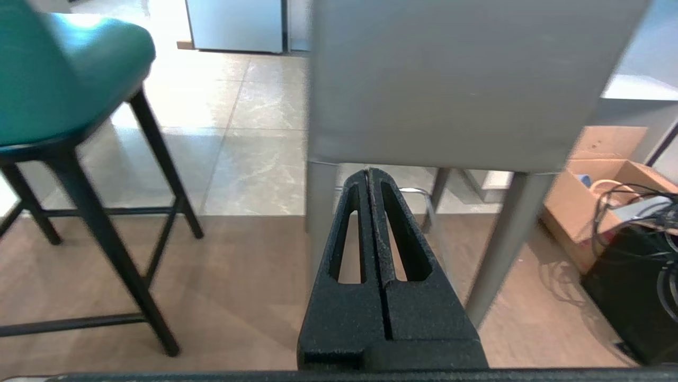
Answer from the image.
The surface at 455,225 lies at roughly 117.6 centimeters from the camera.
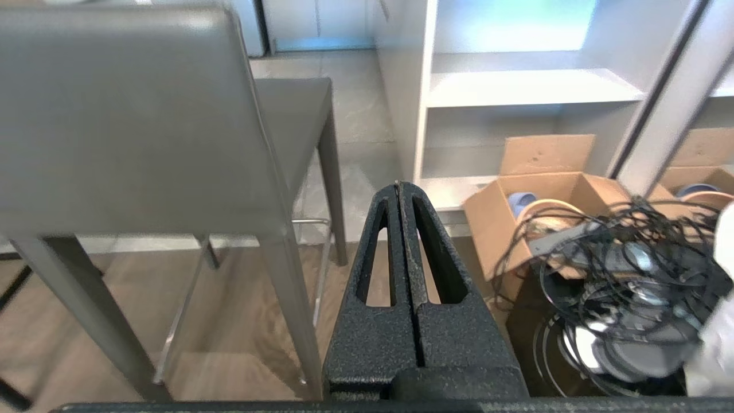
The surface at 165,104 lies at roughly 34.2 centimeters from the camera.
